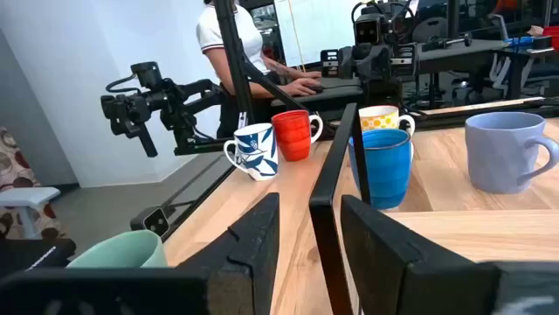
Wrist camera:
- Panning a tight window horizontally from the green mug at [133, 249] toward the dark blue mug at [389, 174]: is that a pan to the right or left? Format: JSON
- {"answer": "right"}
- Tapping the dark blue mug at [389, 174] on its left side as the camera sees it: will that move the dark blue mug at [389, 174] away from the green mug at [133, 249]? Format: JSON
- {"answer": "yes"}
- If a horizontal line sweeps down the photo from its top edge, which would it touch first, the dark blue mug at [389, 174] or the green mug at [133, 249]? Format: JSON
- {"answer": "the dark blue mug"}
